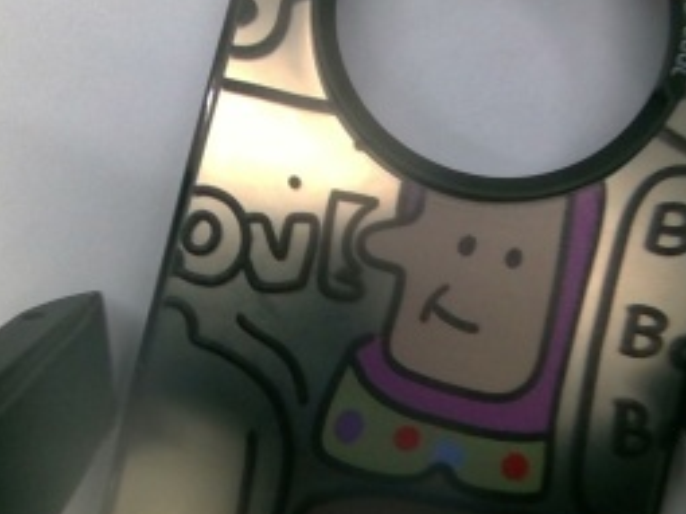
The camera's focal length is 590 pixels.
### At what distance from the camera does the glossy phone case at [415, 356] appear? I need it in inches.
3.0in

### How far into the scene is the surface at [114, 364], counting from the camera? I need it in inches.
3.4in

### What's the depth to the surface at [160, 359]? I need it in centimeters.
7.8cm

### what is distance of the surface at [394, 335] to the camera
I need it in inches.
3.0in

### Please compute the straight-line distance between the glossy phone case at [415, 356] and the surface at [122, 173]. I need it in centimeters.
5.6cm

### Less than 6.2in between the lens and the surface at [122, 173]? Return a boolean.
true

